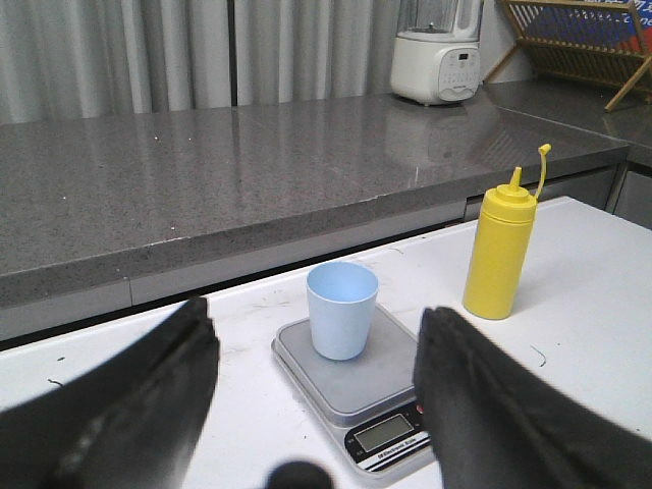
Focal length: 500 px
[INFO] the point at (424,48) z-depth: 128.1 centimetres
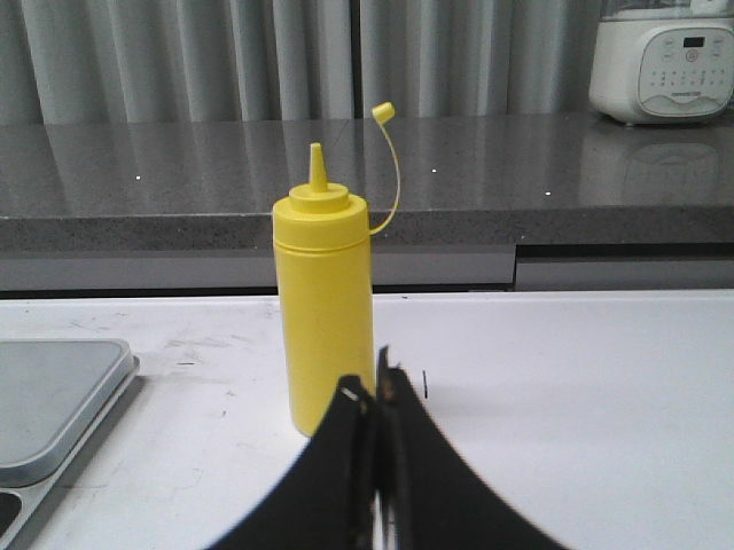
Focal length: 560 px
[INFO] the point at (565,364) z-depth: 47.4 centimetres
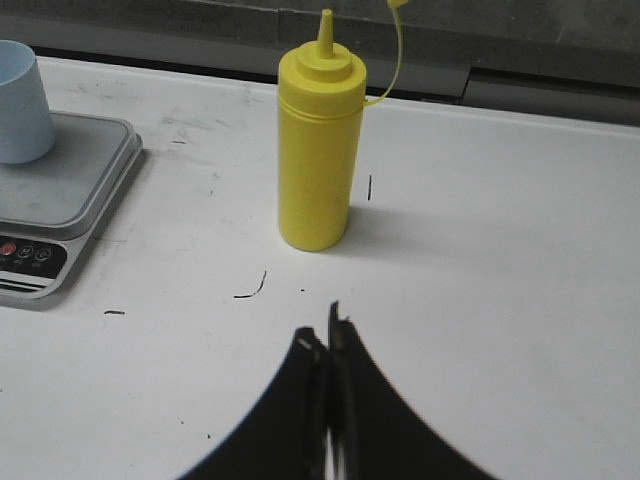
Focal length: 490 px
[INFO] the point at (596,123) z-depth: 59.1 centimetres
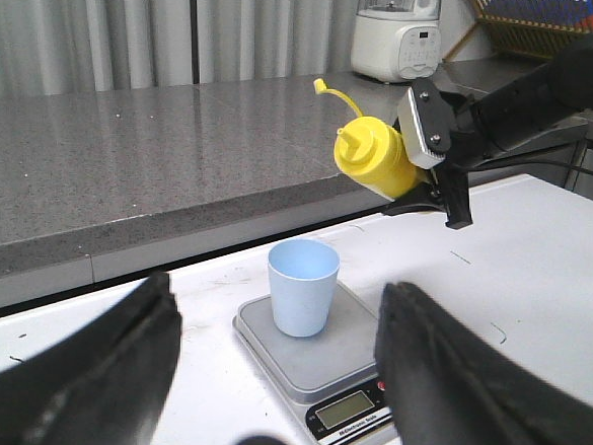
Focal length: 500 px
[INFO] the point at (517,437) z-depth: 7.0 centimetres
